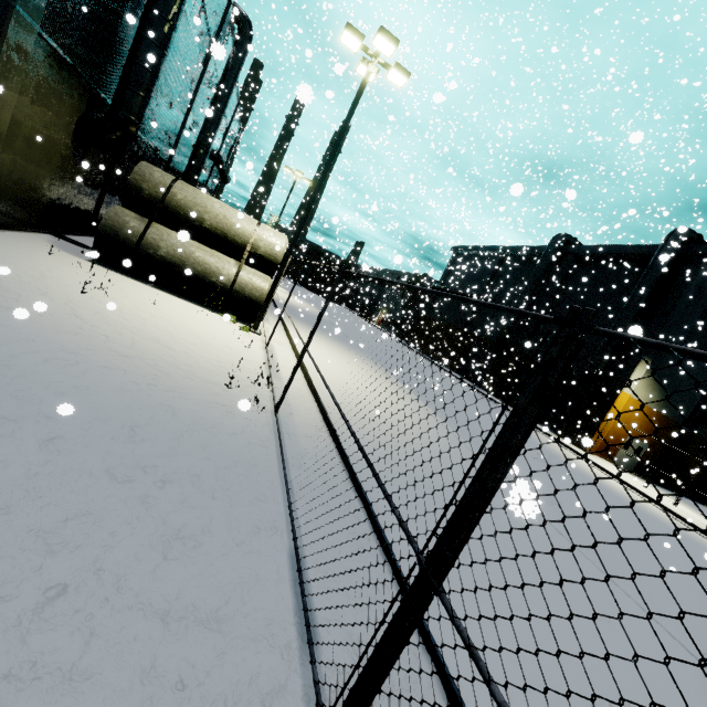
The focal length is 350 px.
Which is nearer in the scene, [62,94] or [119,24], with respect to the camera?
[62,94]

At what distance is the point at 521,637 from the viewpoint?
3.83m

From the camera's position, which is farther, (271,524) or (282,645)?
(271,524)

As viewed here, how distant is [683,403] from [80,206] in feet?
131

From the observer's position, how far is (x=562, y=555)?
6.45 m

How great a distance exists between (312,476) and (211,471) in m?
1.52

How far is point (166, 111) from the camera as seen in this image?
18703 mm

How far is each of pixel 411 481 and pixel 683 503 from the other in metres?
30.1

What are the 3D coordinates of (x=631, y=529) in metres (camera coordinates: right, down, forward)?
(9.16, 5.81, 11.66)

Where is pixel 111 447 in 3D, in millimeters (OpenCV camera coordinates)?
(-2669, 1040, 3891)

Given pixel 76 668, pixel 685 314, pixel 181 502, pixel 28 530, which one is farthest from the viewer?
pixel 685 314

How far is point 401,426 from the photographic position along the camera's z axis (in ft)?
31.0

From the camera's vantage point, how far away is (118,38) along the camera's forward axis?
1204cm

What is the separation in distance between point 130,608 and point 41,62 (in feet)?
43.7

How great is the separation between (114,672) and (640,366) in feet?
100

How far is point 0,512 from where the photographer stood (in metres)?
2.71

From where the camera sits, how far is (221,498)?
394 centimetres

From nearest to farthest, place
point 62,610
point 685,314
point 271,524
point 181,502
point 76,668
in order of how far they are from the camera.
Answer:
point 76,668 → point 62,610 → point 181,502 → point 271,524 → point 685,314

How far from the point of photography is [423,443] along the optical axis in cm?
897

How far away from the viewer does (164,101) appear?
58.7 ft

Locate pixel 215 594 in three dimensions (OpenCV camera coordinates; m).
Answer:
(-1.11, 1.95, 2.86)

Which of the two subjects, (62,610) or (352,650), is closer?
(62,610)

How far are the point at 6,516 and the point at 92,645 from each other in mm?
1264
